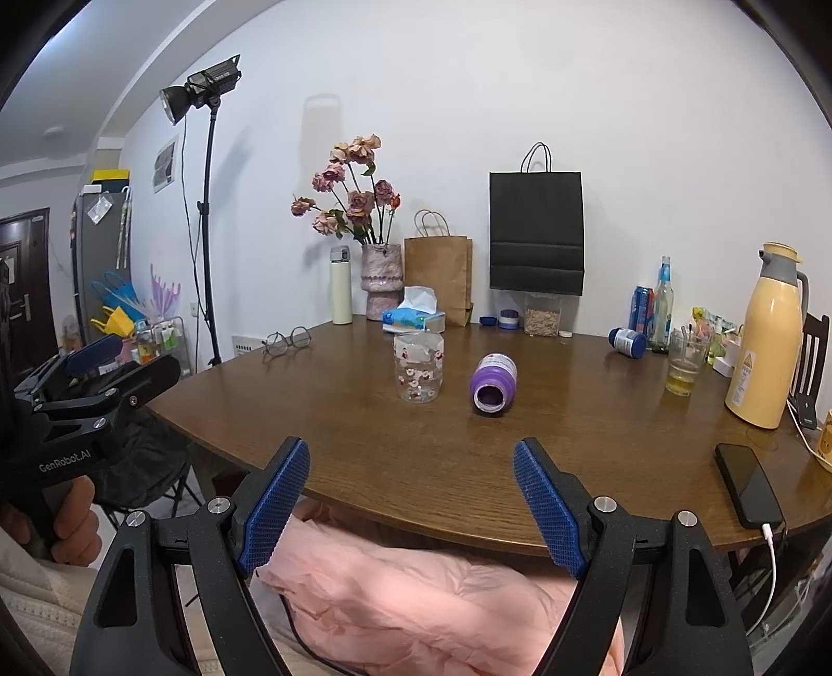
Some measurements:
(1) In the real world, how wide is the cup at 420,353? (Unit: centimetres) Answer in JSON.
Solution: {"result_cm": 6.6}
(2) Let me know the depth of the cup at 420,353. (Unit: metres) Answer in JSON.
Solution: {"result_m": 0.431}
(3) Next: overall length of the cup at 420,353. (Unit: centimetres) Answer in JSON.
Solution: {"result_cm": 10.1}
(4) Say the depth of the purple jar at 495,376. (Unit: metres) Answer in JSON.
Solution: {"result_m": 0.409}
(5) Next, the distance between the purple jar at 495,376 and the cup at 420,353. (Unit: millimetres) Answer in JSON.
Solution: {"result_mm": 105}
